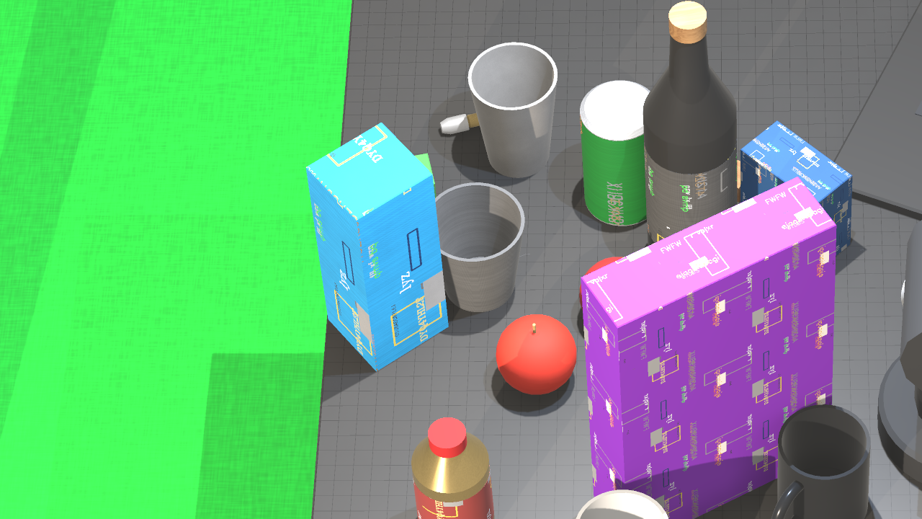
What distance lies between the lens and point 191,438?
4.086 m

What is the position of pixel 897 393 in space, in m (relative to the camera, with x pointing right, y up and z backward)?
(0.354, -0.108, -3.065)

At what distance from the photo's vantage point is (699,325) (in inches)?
112.07

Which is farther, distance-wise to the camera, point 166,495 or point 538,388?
point 166,495

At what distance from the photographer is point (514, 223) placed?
3.162m

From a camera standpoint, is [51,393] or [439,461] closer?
[439,461]

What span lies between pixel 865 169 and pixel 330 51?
129.1cm

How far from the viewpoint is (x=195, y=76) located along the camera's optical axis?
4409 mm

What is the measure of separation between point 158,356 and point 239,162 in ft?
0.934

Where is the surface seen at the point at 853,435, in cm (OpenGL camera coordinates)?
(31.3, -14.0, -300.9)

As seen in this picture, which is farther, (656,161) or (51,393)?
(51,393)

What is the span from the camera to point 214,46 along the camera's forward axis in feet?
14.554

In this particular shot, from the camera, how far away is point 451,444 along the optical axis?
9.674ft

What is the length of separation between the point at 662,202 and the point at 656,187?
16 millimetres

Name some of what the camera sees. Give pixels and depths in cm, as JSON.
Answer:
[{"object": "can", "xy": [614, 152], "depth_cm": 315.3}, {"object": "box", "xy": [709, 350], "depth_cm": 287.9}]

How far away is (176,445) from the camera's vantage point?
13.391ft

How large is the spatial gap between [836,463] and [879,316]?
0.163 metres

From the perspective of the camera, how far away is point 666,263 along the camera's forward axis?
282.9cm
